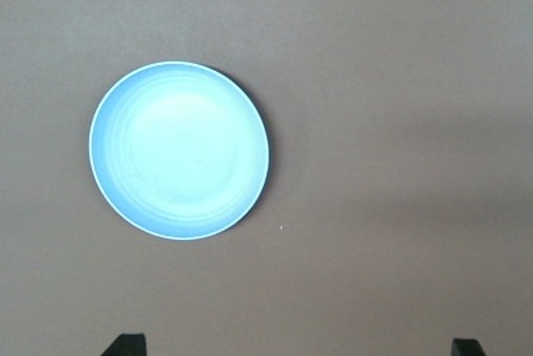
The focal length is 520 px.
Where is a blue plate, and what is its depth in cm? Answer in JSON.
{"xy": [177, 146], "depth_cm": 58.5}
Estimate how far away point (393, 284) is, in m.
0.622
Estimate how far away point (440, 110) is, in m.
0.582
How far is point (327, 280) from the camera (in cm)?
62.1
